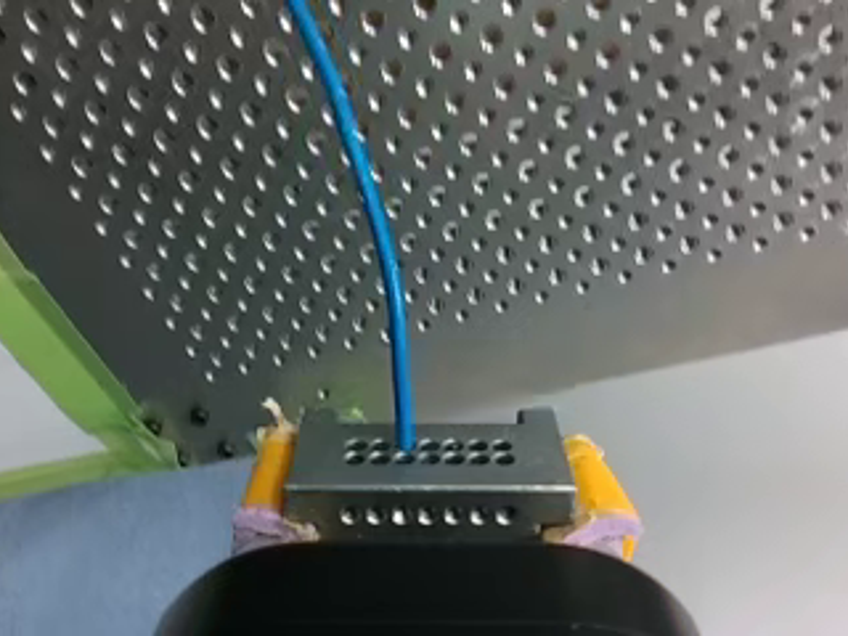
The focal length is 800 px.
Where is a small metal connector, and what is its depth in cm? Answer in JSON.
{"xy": [425, 499], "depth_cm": 12.2}
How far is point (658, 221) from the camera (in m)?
0.355
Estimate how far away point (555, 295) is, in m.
0.384
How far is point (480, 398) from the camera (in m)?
0.434
